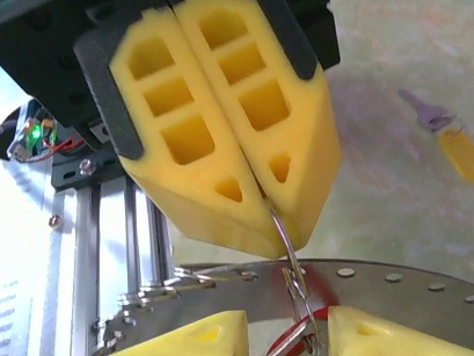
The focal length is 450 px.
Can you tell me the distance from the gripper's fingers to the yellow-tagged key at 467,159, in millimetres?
268
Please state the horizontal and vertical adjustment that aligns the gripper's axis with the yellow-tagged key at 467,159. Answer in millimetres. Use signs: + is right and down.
133, 67
